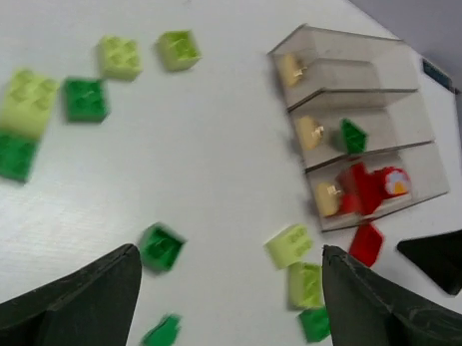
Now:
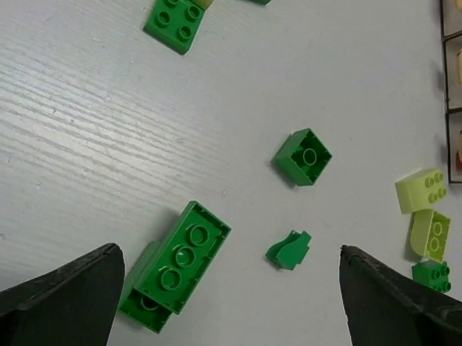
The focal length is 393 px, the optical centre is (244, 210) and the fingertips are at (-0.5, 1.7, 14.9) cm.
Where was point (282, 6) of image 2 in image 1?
[120, 119]
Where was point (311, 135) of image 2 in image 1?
[163, 226]
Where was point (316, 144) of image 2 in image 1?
[170, 233]
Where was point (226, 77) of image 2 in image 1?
[72, 194]
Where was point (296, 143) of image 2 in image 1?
[148, 237]
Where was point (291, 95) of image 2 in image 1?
[141, 194]
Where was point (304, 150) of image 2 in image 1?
[158, 241]
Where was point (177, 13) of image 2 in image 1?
[11, 152]
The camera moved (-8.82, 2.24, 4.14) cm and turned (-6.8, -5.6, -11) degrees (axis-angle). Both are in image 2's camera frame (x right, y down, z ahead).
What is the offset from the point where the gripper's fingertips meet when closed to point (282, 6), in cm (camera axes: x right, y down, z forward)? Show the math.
In image 1: (120, 119)
Lens distortion: small
With the camera's turn undone = (120, 119) rotated by (6.8, 5.6, 11) degrees = (181, 52)
Shift in x = 181 - 282 = -101 px
Pixels from centre = 181 - 244 = -63 px
Depth = (focal length · move right - pixels from centre · move ahead) / shift = (393 · (-8.82) - (-63) · 4.14) / (-101) = (-3466.26 - (-260.82)) / (-101) = -3205.44 / (-101) = 31.7 cm
Right of the camera ≈ 3.2 cm
Down from the camera ≈ -16.5 cm
Offset = (right, down, depth) - fingertips = (3.2, -16.5, 31.7) - (-0.5, 1.7, 14.9) = (3.7, -18.2, 16.8) cm
Between the fingers? no
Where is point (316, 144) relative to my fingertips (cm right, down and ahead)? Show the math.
In image 1: (170, 233)
Lens distortion: small
With the camera's turn undone = (170, 233) rotated by (6.8, 5.6, 11) degrees = (210, 176)
Shift in x = 210 - 316 = -106 px
Pixels from centre = 210 - 244 = -34 px
Depth = (focal length · move right - pixels from centre · move ahead) / shift = (393 · (-8.82) - (-34) · 4.14) / (-106) = (-3466.26 - (-140.76)) / (-106) = -3325.5 / (-106) = 31.4 cm
Right of the camera = (x - centre x) · depth / focal length = (316 - 244) · 31.4 / 393 = 5.8 cm
Down from the camera = (y - centre y) · depth / focal length = (144 - 210) · 31.4 / 393 = -5.3 cm
Offset = (right, down, depth) - fingertips = (5.8, -5.3, 31.4) - (-0.5, 1.7, 14.9) = (6.3, -7.0, 16.5) cm
Between the fingers? no
